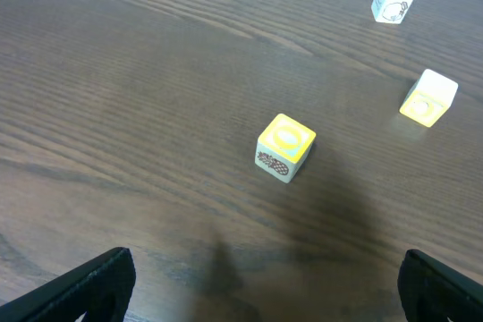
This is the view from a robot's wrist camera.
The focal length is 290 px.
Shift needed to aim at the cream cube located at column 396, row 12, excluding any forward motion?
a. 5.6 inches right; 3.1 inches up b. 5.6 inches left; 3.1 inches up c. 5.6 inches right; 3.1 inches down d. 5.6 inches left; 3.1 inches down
a

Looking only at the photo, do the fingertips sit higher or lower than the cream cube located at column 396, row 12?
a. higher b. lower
b

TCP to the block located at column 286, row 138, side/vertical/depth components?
0.6 inches right; 0.1 inches up; 4.3 inches forward

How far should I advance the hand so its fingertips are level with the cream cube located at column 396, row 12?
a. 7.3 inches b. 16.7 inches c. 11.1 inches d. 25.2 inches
c

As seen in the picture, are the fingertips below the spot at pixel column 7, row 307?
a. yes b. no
b

